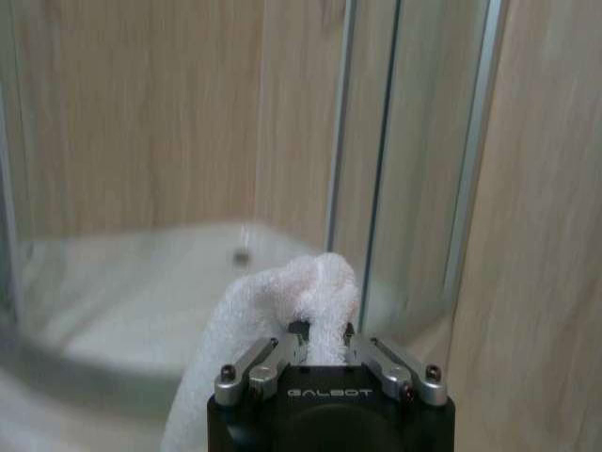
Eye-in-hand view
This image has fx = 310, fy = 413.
what is distance of the surface at (118,127) to the camera
Reply in plain English.

Its depth is about 32.5 in.

What's the distance between the surface at (345,377) and the towel at pixel (282,312)? Reply in plain English.

My estimate is 2.9 in.

From the camera, how far is the towel at pixel (282,312)? Reply in plain English.

It's 8.1 in away.

